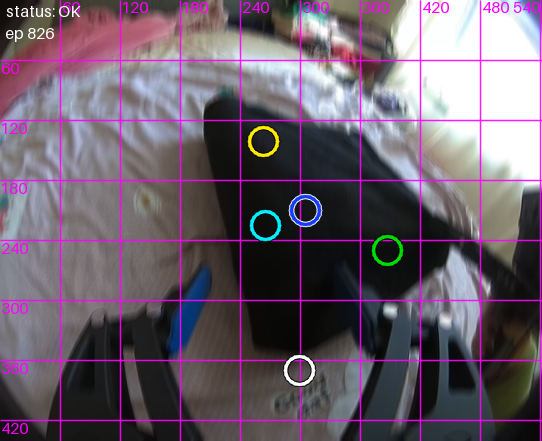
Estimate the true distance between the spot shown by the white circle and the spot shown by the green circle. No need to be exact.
Looks like 4 inches.

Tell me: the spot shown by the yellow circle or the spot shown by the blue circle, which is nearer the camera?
It's the spot shown by the blue circle.

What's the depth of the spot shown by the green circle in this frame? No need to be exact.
The camera is 5 inches from the spot shown by the green circle.

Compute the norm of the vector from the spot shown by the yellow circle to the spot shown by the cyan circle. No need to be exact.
It's about 3 inches.

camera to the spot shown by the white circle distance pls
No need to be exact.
Roughly 5 inches.

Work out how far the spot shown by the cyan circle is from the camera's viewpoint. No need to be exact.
The depth is 5 inches.

